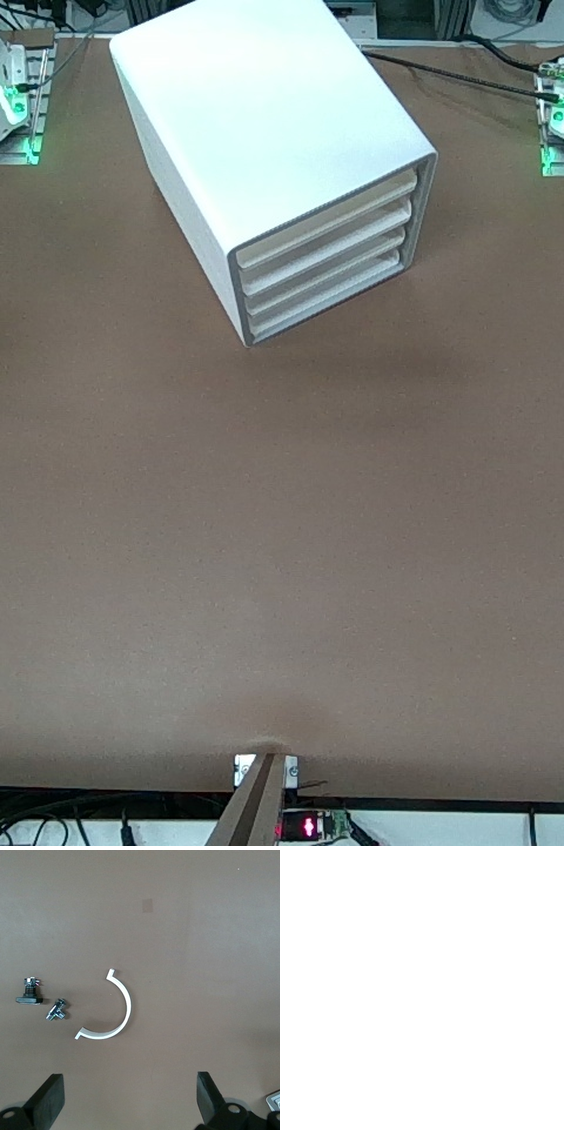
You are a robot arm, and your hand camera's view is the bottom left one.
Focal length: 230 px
Of the pair the point at (76,1116) and the point at (137,927), the one farther out is the point at (76,1116).
From where the picture was taken, the white curved strip at (128,1006) is about 54 cm away.
From the lens, the point at (152,1091) is about 59 cm away.
Measured in 3D, the distance from the white curved strip at (128,1006) to the point at (54,901) is 30 cm.
In camera coordinates, the point at (54,901) has a depth of 53 cm.
